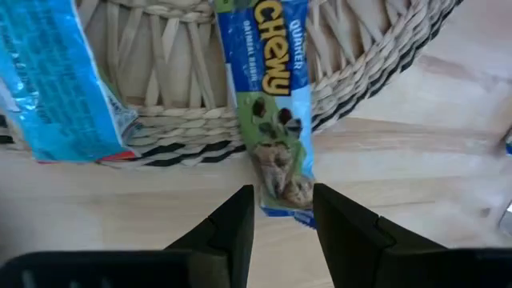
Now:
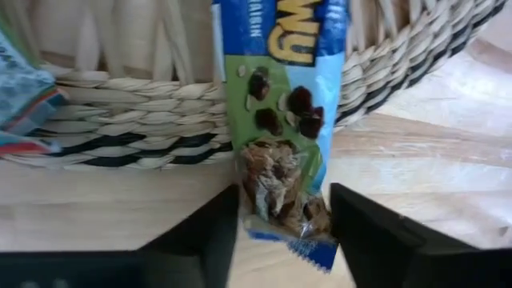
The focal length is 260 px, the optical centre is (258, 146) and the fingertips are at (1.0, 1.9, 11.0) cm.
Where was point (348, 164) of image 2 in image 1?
[332, 158]
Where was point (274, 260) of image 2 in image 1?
[286, 235]
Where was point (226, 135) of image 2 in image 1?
[238, 141]
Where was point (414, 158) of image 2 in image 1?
[387, 150]
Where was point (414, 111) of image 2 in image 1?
[380, 113]
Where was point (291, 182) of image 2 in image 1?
[287, 168]
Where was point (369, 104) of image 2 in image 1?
[341, 111]
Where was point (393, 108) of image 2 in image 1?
[362, 112]
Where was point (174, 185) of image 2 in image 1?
[204, 177]
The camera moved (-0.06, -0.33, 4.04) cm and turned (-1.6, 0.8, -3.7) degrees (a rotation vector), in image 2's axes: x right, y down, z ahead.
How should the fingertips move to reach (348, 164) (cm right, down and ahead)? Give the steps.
In image 1: (332, 158)
Lens distortion: small
With the camera's turn undone = (332, 158) rotated by (1.6, -0.8, 3.7) degrees = (327, 155)
Shift in x = 327 - 348 = -21 px
Pixels from centre = 327 - 258 = 69 px
Depth = (focal length × move right - pixels from centre × move ahead) / shift = (260 × (-0.06) - 69 × 4.04) / (-21) = (-15.6 - 278.76) / (-21) = -294.36 / (-21) = 14.0 cm
Right of the camera = (x - centre x) × depth / focal length = (348 - 258) × 14.0 / 260 = 4.8 cm
Down from the camera = (y - centre y) × depth / focal length = (164 - 146) × 14.0 / 260 = 1.0 cm
From the fingertips = (right, down, depth) - fingertips = (4.8, 1.0, 14.0) - (1.0, 1.9, 11.0) = (3.8, -0.9, 3.0) cm
Would the fingertips close on that exact spot? no
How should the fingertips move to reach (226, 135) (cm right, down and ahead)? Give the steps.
In image 1: (238, 141)
Lens distortion: small
With the camera's turn undone = (238, 141) rotated by (1.6, -0.8, 3.7) degrees = (235, 132)
Shift in x = 235 - 226 = 9 px, too small to triangulate
Depth ≈ 9.2 cm
Right of the camera = (x - centre x) × depth / focal length = (226 - 258) × 9.2 / 260 = -1.1 cm
Down from the camera = (y - centre y) × depth / focal length = (135 - 146) × 9.2 / 260 = -0.4 cm
From the fingertips = (right, down, depth) - fingertips = (-1.1, -0.4, 9.2) - (1.0, 1.9, 11.0) = (-2.1, -2.3, -1.8) cm
Would the fingertips close on that exact spot? no
